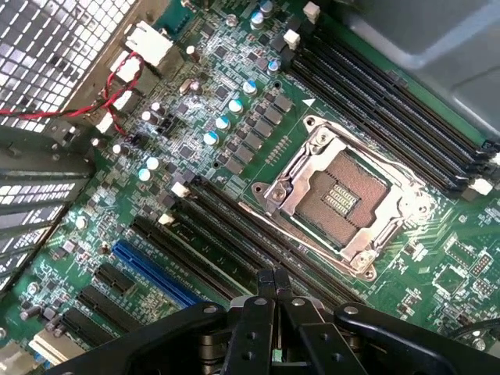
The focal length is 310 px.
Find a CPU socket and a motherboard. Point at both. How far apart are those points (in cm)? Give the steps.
CPU socket: at (339, 194), depth ≈ 20.3 cm
Motherboard: at (247, 168), depth ≈ 20.5 cm
Difference across the image ≈ 6.3 cm
Depth difference = 20.5 − 20.3 = 0.2 cm
Straight-line distance = √(difference across the image² + depth difference²) = √(6.3² + 0.2²) = 6.3 cm
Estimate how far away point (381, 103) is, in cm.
19.8
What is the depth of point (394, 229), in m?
0.199
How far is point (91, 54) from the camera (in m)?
0.164
